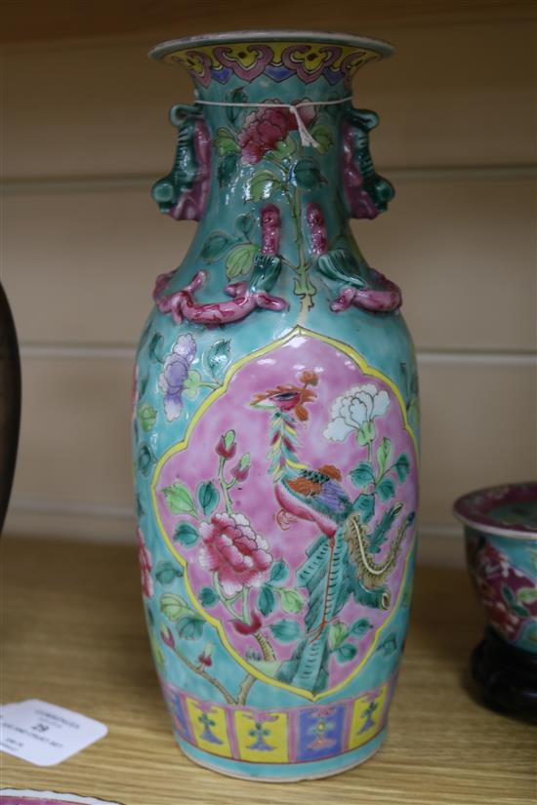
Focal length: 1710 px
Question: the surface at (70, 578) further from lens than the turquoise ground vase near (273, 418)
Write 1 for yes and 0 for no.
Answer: 1

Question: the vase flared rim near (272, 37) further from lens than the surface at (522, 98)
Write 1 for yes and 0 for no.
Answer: 0

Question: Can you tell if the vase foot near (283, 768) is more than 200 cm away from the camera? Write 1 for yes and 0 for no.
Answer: 0

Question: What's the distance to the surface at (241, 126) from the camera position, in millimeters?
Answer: Approximately 972 mm

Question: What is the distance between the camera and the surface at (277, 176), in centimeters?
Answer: Approximately 97 cm

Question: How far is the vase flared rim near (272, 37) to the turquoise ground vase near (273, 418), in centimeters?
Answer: Approximately 21 cm

